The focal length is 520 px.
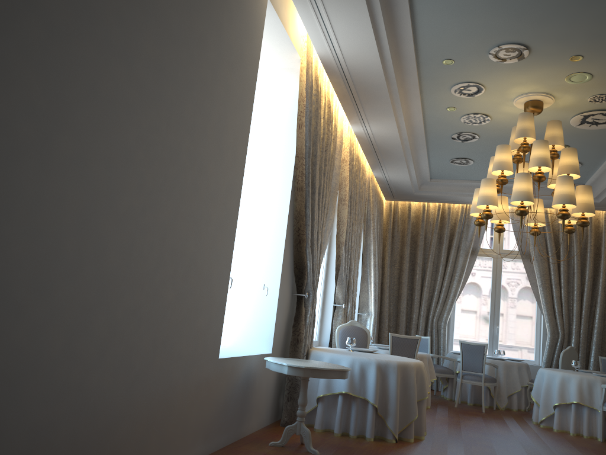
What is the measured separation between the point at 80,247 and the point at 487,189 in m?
5.11

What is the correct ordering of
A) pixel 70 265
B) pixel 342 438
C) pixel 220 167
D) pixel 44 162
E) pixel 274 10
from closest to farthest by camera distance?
pixel 44 162 → pixel 70 265 → pixel 220 167 → pixel 274 10 → pixel 342 438

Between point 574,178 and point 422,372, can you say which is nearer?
point 422,372

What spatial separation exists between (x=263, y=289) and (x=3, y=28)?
12.0 feet

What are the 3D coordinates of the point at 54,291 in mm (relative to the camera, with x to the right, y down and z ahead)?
(-1182, 305, 2492)

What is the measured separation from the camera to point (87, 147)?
8.71 feet

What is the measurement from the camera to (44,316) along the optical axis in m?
2.44

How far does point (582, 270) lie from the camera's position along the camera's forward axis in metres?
11.0

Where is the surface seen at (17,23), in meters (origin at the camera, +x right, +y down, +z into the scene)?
(-1.19, -0.85, 2.19)

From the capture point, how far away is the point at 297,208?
237 inches

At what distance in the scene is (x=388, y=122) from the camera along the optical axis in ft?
24.8

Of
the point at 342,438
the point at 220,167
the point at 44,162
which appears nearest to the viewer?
the point at 44,162

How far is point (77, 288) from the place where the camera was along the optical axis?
2644mm

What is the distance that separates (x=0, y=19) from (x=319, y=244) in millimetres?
4748

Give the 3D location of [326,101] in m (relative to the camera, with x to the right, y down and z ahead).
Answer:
(0.30, -1.65, 6.84)

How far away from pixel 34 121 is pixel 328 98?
16.2 feet

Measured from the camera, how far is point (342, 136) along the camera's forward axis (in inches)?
323

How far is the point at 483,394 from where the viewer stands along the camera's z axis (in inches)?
340

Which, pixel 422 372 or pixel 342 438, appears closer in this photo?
pixel 342 438

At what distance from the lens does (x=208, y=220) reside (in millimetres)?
3997

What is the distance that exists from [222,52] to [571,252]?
9.57m

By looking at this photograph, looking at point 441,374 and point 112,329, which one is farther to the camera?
point 441,374

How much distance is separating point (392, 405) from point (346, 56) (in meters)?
3.81
